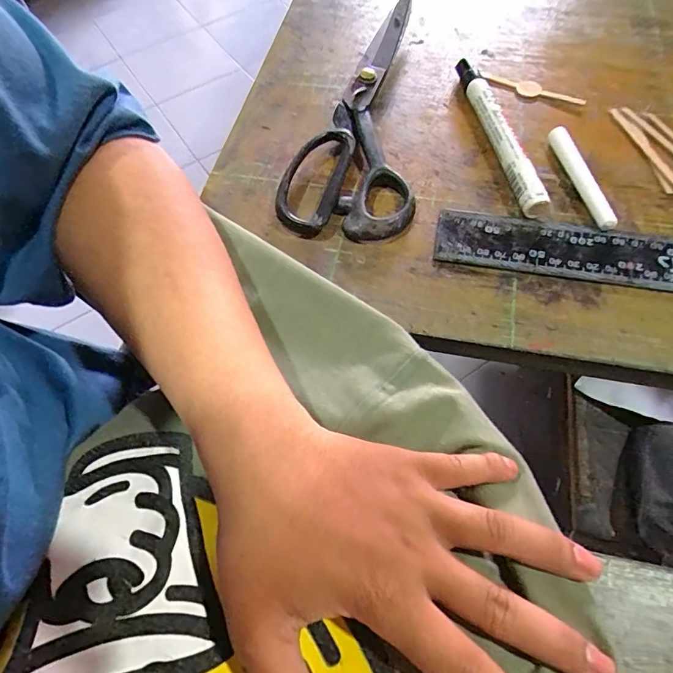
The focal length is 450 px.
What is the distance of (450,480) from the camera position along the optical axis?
189mm

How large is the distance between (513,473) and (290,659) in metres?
0.115

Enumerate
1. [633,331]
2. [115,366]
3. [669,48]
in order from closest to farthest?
[633,331], [115,366], [669,48]

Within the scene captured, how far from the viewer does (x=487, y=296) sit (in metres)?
0.249

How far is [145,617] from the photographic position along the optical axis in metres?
0.177

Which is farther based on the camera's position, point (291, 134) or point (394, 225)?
point (291, 134)

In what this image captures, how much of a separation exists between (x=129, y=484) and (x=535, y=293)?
230 millimetres

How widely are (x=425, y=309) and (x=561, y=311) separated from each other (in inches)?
2.88

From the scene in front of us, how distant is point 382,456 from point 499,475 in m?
0.054

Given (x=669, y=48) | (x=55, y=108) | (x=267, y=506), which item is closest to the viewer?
(x=267, y=506)

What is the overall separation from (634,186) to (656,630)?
0.247m

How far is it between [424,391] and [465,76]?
0.252m

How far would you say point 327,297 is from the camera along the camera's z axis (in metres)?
0.247

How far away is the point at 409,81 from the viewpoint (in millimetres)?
345

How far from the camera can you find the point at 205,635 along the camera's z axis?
0.578ft

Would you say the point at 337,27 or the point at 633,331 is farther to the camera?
the point at 337,27

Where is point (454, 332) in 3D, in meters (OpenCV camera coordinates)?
(0.063, -0.002, 0.239)

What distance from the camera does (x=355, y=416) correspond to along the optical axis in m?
0.217

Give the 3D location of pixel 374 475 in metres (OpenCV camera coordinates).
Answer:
(0.015, 0.056, 0.179)

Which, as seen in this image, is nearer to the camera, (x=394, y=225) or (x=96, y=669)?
(x=96, y=669)

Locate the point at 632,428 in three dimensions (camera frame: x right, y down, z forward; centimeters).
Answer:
(58.5, 18.2, 88.5)

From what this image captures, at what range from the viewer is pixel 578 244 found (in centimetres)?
26.3

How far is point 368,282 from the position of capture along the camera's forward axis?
10.12 inches
